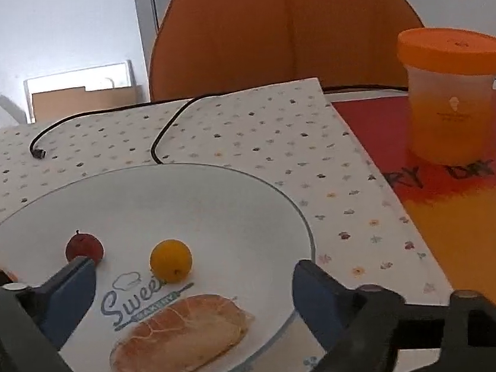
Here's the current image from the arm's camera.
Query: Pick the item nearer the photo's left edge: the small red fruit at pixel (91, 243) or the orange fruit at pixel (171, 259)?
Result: The small red fruit
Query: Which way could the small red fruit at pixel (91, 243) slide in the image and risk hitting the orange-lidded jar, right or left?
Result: Right
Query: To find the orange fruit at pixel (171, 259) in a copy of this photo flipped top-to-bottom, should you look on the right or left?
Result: Left
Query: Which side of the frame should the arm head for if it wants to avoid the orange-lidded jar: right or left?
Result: Left
